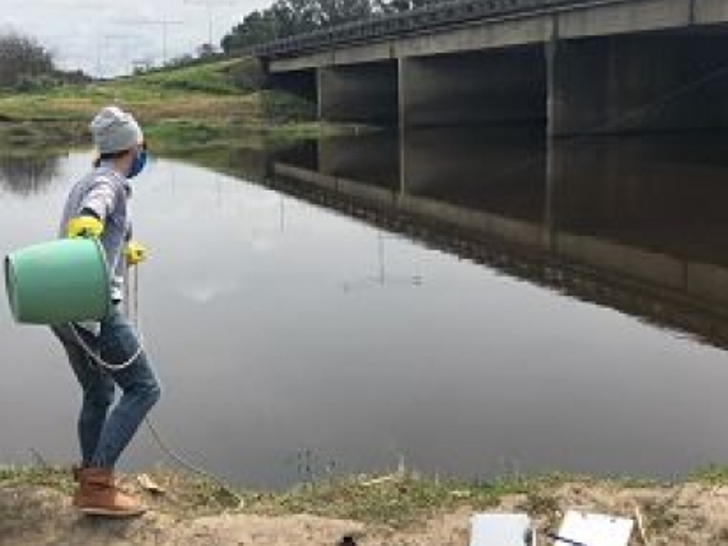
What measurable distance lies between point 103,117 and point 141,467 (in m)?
3.28

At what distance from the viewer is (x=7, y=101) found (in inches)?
2830

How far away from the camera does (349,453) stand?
27.5 feet

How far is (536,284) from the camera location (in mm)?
15097

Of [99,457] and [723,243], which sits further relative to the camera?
[723,243]

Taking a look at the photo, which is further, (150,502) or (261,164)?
(261,164)

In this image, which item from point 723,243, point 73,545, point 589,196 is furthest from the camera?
point 589,196

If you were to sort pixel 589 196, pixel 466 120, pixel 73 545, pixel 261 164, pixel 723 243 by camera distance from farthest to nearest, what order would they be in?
pixel 466 120 > pixel 261 164 > pixel 589 196 > pixel 723 243 > pixel 73 545

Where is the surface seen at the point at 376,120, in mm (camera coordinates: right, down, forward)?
(669, -8299, 60969)

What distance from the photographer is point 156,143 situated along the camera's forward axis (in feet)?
168

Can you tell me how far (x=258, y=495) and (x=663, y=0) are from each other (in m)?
29.3

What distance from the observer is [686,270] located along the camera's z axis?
15.3m

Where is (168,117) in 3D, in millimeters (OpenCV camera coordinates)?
(-11006, -8774, 62806)

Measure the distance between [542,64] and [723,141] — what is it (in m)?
18.2

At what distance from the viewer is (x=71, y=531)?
5551 millimetres

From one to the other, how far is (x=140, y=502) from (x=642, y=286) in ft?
32.5

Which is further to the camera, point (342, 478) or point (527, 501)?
point (342, 478)

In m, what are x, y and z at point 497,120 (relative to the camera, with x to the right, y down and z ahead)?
(6.48, -7.38, 54.32)

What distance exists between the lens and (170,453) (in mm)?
8344

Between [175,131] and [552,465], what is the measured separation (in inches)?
2012

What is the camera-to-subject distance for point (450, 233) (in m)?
19.9

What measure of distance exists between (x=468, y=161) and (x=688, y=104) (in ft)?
38.2

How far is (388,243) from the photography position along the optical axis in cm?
1896
